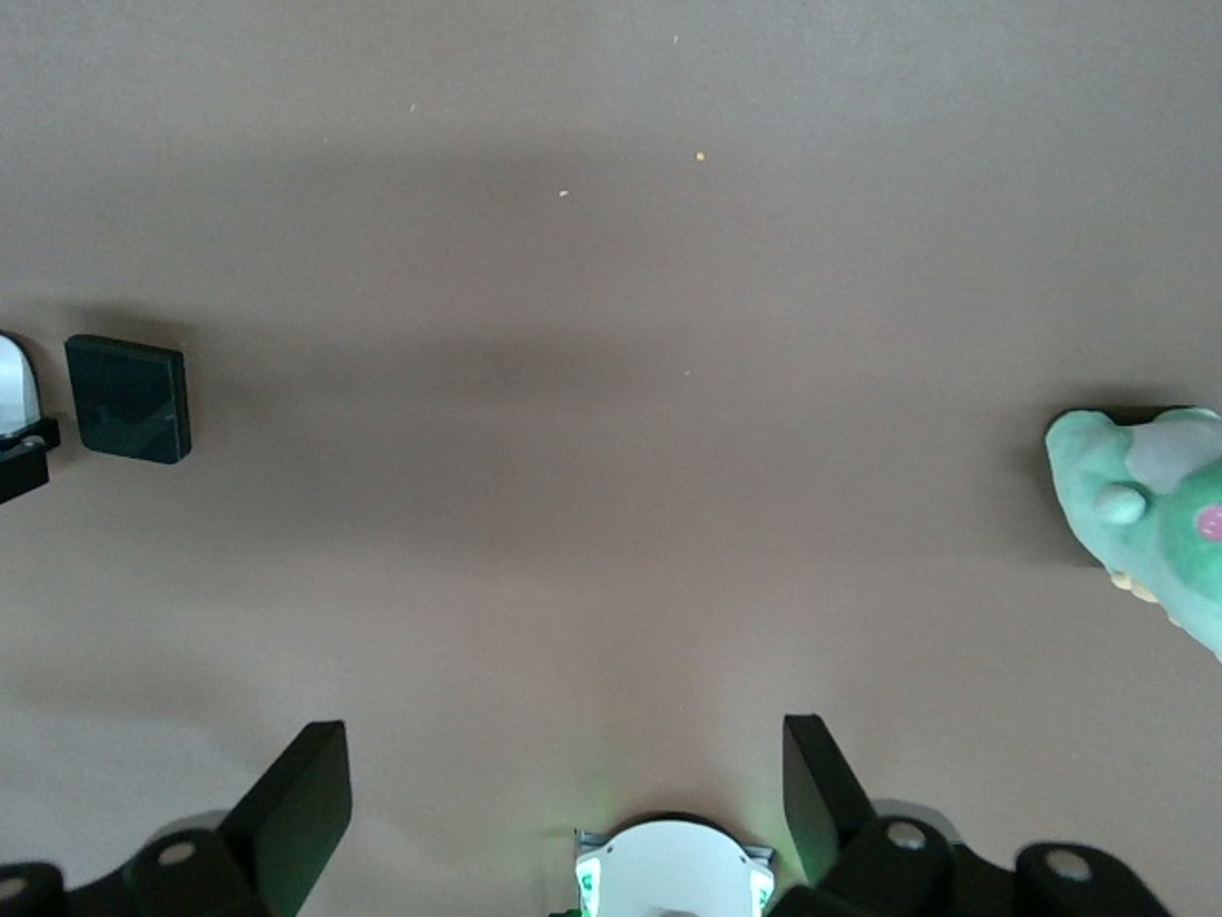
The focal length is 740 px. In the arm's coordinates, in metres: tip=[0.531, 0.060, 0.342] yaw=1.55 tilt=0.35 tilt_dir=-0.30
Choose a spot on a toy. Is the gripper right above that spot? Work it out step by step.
Toy: pixel (1154, 518)
Going straight down, the gripper lands at: (644, 321)
Offset right in the picture ≈ 0.285 m
Offset up in the picture ≈ -0.079 m
Picture right, in the arm's axes = (cos(yaw), sin(yaw)) = (cos(1.55), sin(1.55)) = (0.021, 1.000)
Picture up, in the arm's axes = (-sin(yaw), cos(yaw)) = (-1.000, 0.021)
Move = offset right × picture right + offset up × picture up = 0.285 × (0.021, 1.000) + (-0.079) × (-1.000, 0.021) = (0.085, 0.283) m
Goal = tip + move = (0.531, 0.060) + (0.085, 0.283) = (0.616, 0.343) m
Distance to move = √(0.085² + 0.283²) = 0.295 m
Lined up (within 0.02 m)? 0.295 ≥ 0.02, so no
